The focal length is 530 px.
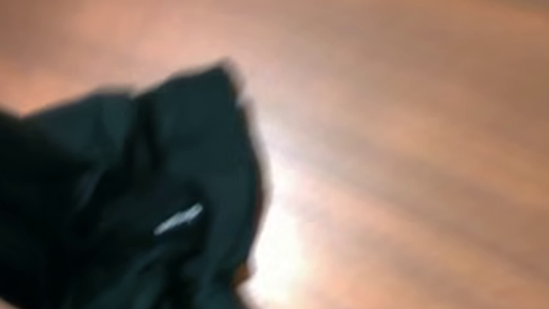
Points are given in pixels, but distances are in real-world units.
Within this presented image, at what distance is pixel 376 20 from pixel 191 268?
30.2 centimetres

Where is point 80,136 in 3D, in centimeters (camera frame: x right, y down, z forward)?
(-20.9, -1.8, 60.6)

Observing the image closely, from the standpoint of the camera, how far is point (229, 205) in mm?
505

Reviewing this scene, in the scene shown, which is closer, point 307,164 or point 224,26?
point 307,164

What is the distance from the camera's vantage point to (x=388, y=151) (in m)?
0.470

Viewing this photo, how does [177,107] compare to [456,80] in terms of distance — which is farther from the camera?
[177,107]

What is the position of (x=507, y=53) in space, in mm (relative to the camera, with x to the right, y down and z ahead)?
(210, -92, 467)

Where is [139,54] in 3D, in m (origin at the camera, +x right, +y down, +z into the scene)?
(-0.153, -0.114, 0.642)

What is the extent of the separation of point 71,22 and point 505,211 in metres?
0.579

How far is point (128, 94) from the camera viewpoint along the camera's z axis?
611 millimetres

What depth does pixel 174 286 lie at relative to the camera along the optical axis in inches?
19.10

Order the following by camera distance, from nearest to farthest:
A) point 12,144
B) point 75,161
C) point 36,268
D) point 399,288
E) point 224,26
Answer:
1. point 399,288
2. point 12,144
3. point 36,268
4. point 75,161
5. point 224,26

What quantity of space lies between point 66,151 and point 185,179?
0.120m

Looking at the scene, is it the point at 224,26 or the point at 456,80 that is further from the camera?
the point at 224,26

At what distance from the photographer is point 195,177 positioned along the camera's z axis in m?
0.535

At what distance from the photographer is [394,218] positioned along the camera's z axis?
17.36 inches

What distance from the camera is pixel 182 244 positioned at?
0.504 m

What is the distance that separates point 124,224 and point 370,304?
26.1 cm

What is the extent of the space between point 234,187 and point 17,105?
33.6 cm

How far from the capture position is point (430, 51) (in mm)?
498

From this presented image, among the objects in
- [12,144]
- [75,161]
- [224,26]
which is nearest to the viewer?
[12,144]

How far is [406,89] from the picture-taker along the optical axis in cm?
49.1

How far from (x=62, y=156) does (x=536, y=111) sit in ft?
1.439
